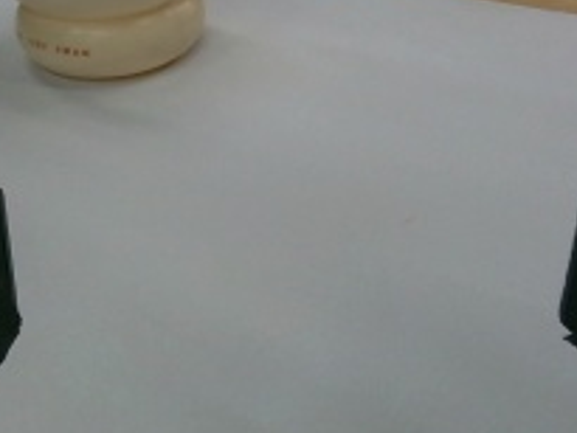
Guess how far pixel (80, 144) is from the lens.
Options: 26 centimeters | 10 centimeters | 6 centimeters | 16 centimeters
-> 26 centimeters
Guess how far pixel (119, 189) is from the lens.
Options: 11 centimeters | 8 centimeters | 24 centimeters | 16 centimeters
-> 24 centimeters
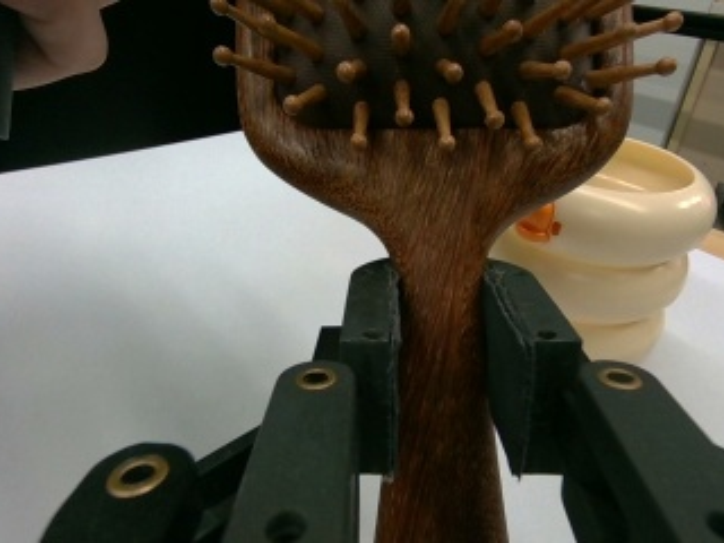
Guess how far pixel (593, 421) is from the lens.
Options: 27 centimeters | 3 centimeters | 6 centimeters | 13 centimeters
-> 6 centimeters
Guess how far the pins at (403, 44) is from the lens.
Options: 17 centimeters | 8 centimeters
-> 8 centimeters
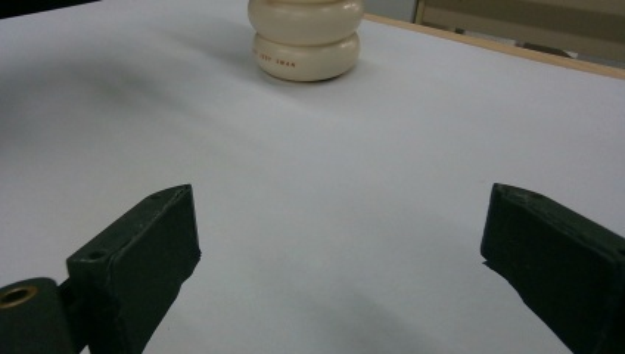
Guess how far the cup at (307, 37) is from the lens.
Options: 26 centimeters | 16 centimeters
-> 26 centimeters
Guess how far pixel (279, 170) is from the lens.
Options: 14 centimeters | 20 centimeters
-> 20 centimeters
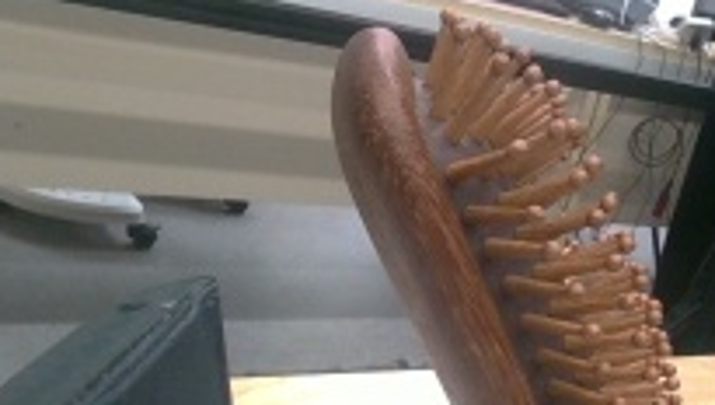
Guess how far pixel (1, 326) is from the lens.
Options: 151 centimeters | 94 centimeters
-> 151 centimeters
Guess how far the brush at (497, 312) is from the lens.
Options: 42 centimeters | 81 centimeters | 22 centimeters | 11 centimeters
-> 11 centimeters
